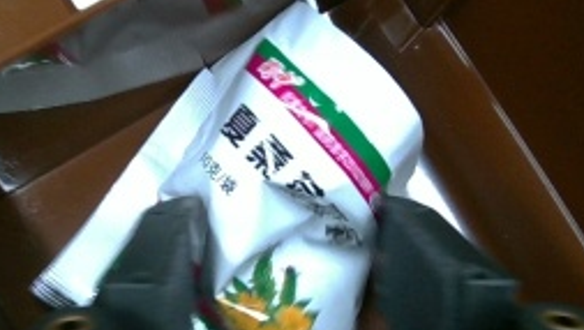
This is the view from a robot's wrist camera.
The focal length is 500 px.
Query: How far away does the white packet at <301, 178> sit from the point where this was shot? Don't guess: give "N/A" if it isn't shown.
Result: about 84 millimetres
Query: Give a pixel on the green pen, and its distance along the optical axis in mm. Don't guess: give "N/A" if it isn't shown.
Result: N/A
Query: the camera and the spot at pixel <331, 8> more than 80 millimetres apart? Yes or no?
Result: yes
